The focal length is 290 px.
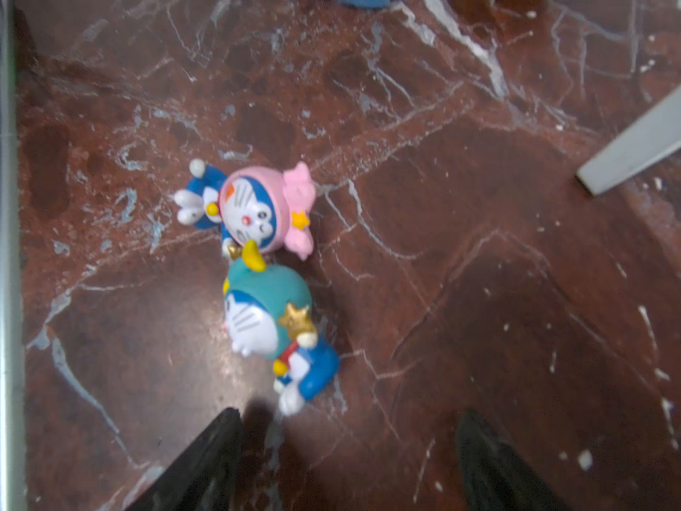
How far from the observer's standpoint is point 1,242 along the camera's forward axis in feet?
0.42

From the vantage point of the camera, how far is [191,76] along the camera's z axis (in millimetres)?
151

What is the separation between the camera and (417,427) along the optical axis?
98 mm

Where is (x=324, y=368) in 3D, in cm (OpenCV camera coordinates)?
(-0.5, 3.3, 8.9)

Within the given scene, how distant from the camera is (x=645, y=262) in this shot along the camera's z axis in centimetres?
11.0

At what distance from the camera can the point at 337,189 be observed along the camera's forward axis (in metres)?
0.13

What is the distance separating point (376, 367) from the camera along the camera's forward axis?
0.10 metres

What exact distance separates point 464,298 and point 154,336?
0.12m

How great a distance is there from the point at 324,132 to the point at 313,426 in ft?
0.38

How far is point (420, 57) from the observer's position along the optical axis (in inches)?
5.80

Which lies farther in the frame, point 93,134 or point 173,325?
point 93,134

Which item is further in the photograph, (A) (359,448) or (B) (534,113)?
(B) (534,113)

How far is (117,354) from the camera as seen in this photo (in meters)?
0.11

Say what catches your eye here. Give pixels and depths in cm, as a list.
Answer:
- teal figurine (269,309): 8.4 cm
- pink figurine (255,208): 9.6 cm

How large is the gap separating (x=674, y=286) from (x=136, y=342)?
0.678 ft

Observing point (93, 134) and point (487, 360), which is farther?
point (93, 134)

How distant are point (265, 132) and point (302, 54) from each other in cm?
4.9

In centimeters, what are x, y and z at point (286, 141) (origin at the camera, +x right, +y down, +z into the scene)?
(-2.6, -5.0, 13.6)
